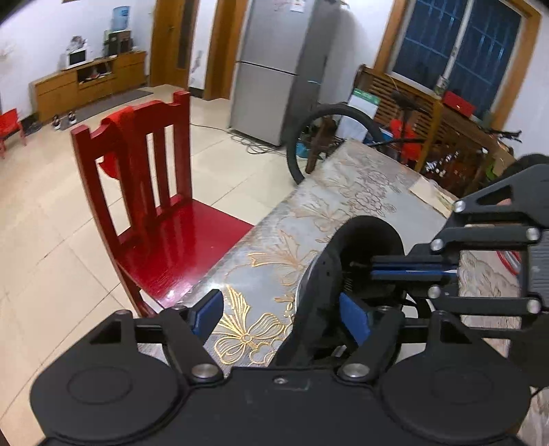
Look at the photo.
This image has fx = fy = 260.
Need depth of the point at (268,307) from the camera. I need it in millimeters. ~263 millimeters
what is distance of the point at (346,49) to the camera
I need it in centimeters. ~174.2 centimeters
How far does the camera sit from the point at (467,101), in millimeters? ~1591 millimeters
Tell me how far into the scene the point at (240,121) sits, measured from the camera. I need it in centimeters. ~202.6 centimeters
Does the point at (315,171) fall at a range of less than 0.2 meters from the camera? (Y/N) N
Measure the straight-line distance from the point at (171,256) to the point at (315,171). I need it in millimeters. ~448 millimeters
